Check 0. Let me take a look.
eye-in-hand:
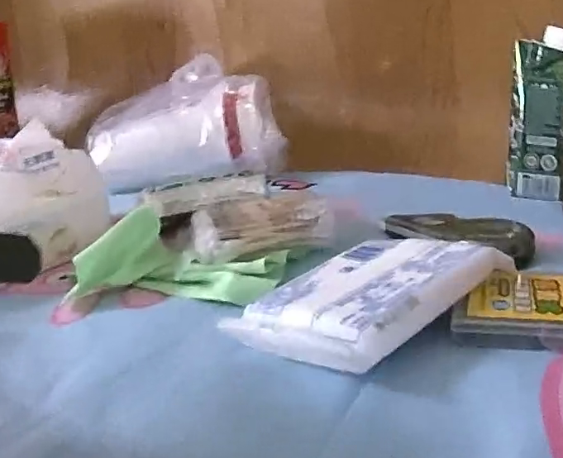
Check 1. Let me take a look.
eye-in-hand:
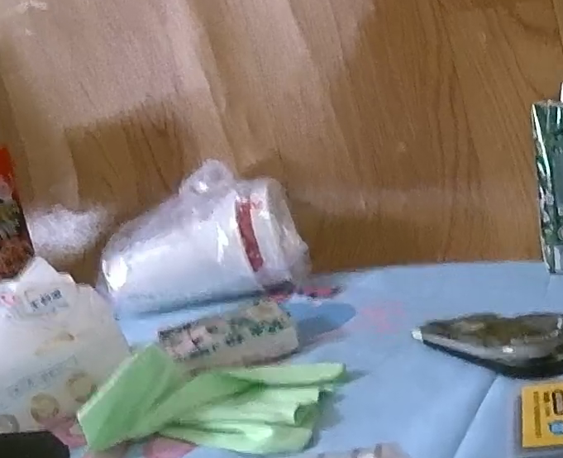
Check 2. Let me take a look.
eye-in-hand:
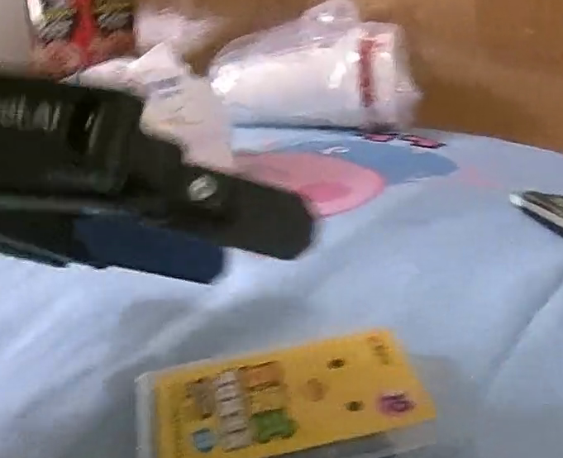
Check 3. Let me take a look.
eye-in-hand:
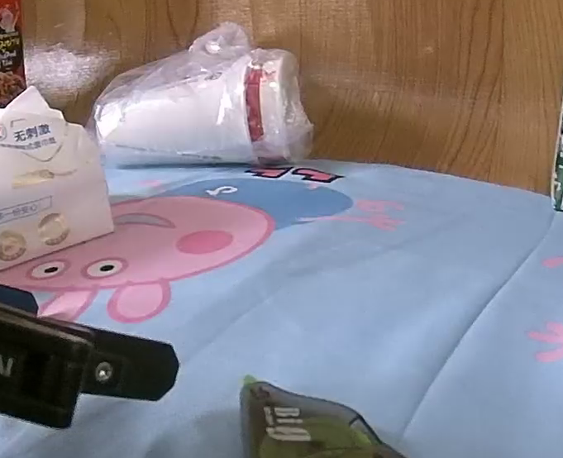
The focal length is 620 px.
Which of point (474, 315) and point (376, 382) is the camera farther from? point (474, 315)
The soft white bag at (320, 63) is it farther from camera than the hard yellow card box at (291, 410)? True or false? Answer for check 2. True.
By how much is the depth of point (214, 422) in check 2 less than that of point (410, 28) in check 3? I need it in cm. 31.0
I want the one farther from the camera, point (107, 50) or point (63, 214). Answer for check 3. point (107, 50)
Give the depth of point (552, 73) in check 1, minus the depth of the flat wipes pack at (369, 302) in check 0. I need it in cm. 19.6
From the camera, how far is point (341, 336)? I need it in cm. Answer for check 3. 22.8
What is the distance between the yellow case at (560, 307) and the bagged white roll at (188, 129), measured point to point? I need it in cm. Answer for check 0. 34.0
